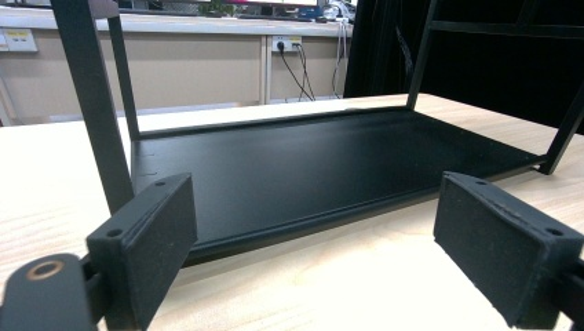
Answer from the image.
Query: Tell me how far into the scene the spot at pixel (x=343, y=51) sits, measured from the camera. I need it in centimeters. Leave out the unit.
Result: 159.9
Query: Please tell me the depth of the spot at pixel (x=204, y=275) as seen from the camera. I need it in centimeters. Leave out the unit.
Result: 17.4
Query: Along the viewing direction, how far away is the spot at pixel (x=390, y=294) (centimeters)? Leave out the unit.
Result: 16.9
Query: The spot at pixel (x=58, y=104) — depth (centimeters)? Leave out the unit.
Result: 120.7
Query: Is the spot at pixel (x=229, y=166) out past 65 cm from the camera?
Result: no
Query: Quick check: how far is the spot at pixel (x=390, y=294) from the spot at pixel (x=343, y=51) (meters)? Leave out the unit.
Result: 1.601
